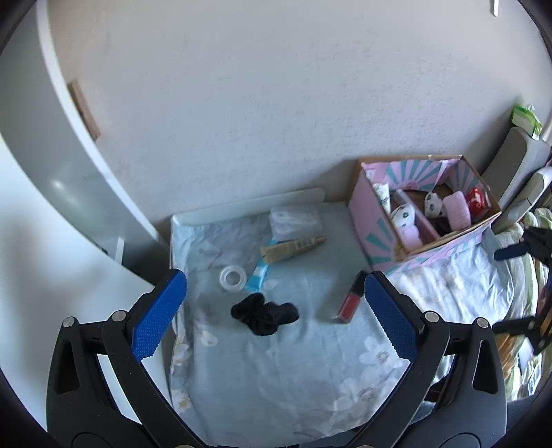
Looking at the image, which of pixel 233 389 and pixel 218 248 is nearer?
pixel 233 389

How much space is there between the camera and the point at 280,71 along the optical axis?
185 millimetres

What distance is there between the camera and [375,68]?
0.601 feet

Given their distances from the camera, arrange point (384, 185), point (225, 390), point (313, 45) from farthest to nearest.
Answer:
point (384, 185), point (225, 390), point (313, 45)

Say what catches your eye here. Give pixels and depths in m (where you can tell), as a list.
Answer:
- blue-white strip (257, 274): 0.332 m
- tan comb (293, 248): 0.353 m
- floral cloth (276, 362): 0.266 m
- clear tape ring (233, 278)
- black scrunchie (264, 313): 0.263 m
- clear plastic bag (295, 221)

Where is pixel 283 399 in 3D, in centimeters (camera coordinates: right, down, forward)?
(1.2, 26.1, 22.9)

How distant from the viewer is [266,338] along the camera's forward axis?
0.947 feet

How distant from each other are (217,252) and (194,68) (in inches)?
11.67

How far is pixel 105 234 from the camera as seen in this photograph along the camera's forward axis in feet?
0.907

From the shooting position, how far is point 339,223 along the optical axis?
15.01 inches

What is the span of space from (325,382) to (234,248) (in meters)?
0.272

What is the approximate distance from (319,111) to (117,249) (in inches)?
14.85

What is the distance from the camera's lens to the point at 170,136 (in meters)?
0.221

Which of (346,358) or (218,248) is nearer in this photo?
(346,358)

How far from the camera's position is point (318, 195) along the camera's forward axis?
369 mm

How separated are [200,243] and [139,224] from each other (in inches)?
4.75

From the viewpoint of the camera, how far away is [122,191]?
0.837ft

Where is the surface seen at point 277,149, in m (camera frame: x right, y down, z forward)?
(0.003, -0.099, 0.280)
